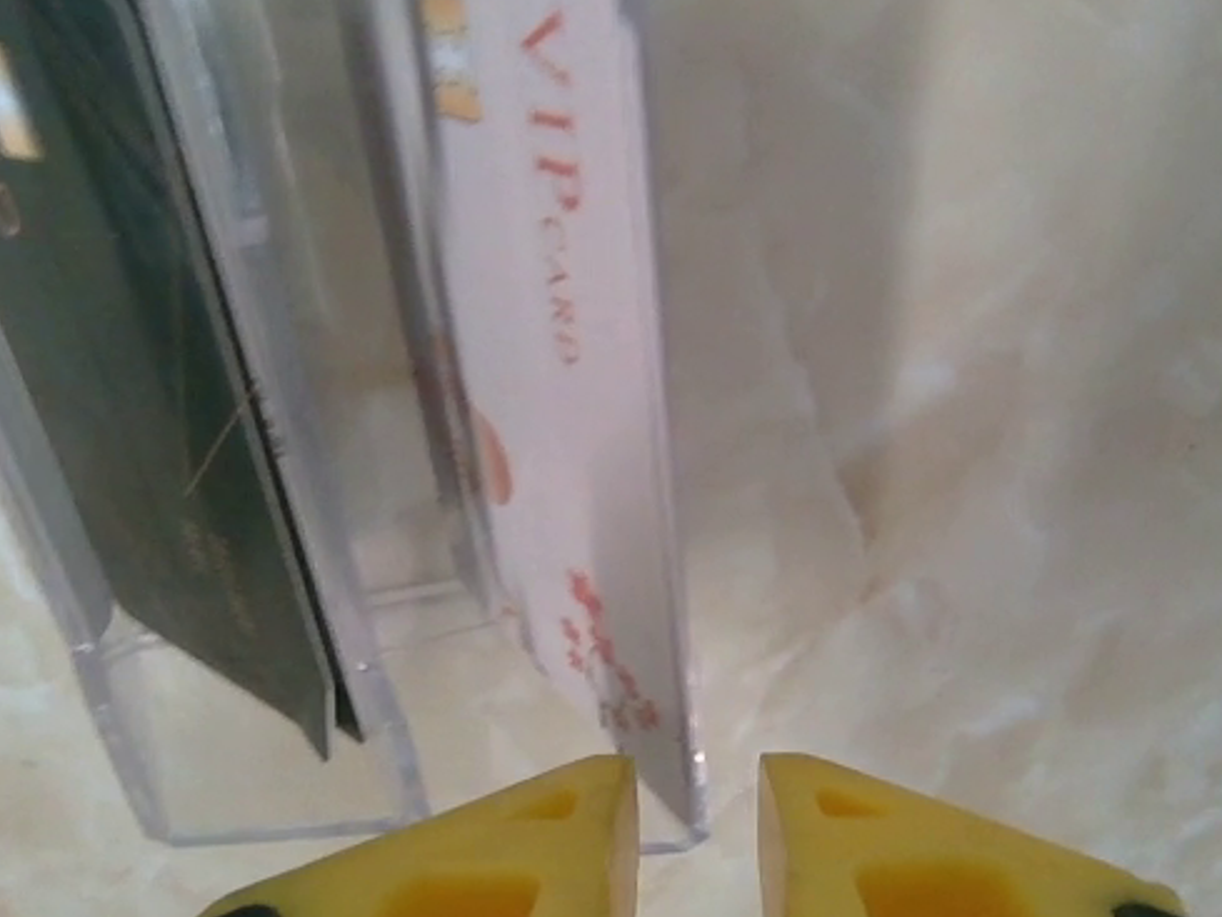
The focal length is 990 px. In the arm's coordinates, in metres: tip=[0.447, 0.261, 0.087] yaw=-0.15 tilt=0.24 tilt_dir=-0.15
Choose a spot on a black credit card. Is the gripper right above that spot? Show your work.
Black credit card: pixel (31, 88)
Going straight down, the gripper lands at: (676, 726)
Offset right in the image ≈ -0.054 m
Offset up in the image ≈ 0.062 m
Image right, in the arm's axes = (cos(yaw), sin(yaw)) = (cos(-0.15), sin(-0.15)) = (0.989, -0.149)
Image up, in the arm's axes = (-sin(yaw), cos(yaw)) = (0.149, 0.989)
Move = offset right · image right + offset up · image up = -0.054 · (0.989, -0.149) + 0.062 · (0.149, 0.989) = (-0.044, 0.069) m
Target = tip + move = (0.447, 0.261) + (-0.044, 0.069) = (0.403, 0.330) m
Length of the move = √((-0.044)² + 0.069²) = 0.082 m
Lined up (within 0.02 m)? 0.082 ≥ 0.02, so no
